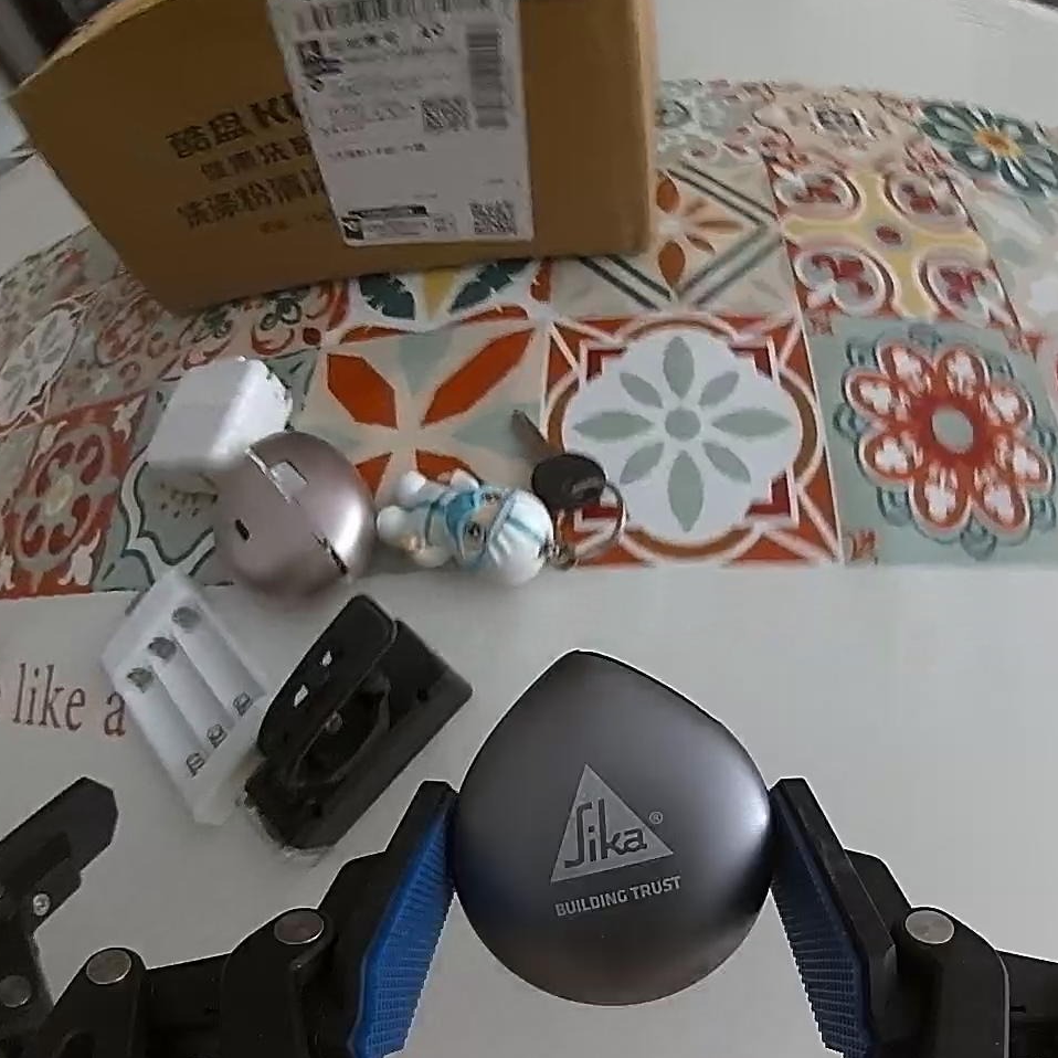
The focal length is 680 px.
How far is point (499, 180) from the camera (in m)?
0.192
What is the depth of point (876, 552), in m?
0.189
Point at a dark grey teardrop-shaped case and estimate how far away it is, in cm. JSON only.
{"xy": [611, 860], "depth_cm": 9.7}
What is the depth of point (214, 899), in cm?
17.4
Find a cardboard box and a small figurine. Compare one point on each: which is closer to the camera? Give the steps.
Cardboard box: pixel (402, 72), depth ~ 14.6 cm
Small figurine: pixel (494, 531), depth ~ 17.2 cm
Depths: 14.6 < 17.2
Closer to the camera: cardboard box
